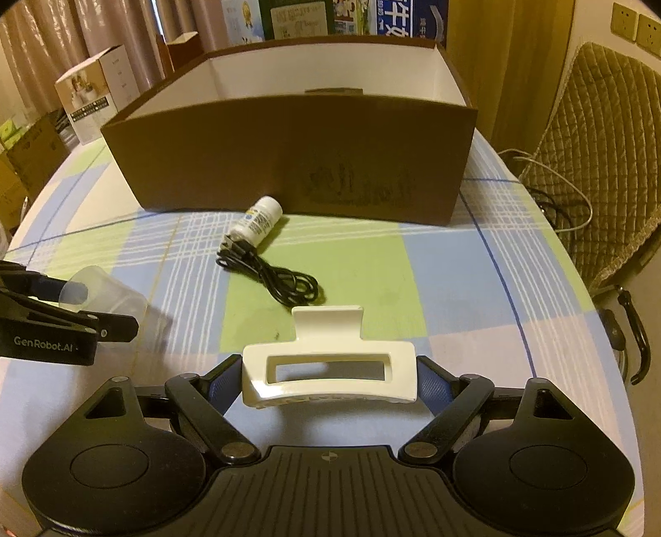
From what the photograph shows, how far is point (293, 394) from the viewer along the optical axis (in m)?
0.119

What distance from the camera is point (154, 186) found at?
0.287 meters

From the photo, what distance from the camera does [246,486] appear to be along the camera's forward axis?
44 mm

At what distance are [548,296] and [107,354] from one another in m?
0.375

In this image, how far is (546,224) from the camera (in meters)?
0.264

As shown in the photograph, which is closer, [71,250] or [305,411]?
[305,411]

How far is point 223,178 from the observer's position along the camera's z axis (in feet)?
0.876

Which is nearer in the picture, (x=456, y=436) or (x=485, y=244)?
(x=456, y=436)

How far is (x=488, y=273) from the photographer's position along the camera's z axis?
233mm

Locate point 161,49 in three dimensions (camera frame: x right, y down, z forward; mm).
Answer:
(-318, -425, 420)

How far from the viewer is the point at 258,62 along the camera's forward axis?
1.247 ft

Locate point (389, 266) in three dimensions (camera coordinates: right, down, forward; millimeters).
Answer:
(46, -2, 245)

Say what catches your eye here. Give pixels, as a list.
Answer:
- white clip [329, 364]

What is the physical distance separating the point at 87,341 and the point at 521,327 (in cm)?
28.0

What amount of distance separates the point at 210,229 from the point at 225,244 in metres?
0.057

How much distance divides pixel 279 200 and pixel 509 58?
0.734m

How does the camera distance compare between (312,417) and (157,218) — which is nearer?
(312,417)

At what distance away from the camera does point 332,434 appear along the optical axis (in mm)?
169
